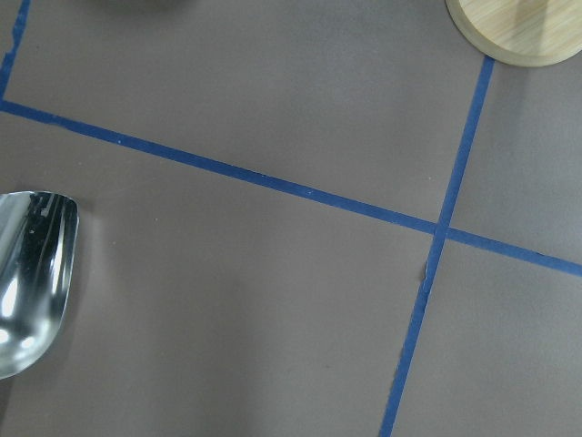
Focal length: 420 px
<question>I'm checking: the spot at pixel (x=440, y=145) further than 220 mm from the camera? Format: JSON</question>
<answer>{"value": true}</answer>
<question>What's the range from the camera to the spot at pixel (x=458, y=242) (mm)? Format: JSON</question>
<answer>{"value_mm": 363}</answer>
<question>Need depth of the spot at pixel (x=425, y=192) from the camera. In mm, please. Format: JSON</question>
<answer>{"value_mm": 364}</answer>
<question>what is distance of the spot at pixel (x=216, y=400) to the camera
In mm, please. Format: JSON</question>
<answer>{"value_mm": 358}</answer>
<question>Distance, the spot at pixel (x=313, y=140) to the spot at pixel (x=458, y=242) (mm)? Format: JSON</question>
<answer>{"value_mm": 154}</answer>
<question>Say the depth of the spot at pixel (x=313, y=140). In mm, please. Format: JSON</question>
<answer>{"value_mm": 364}</answer>
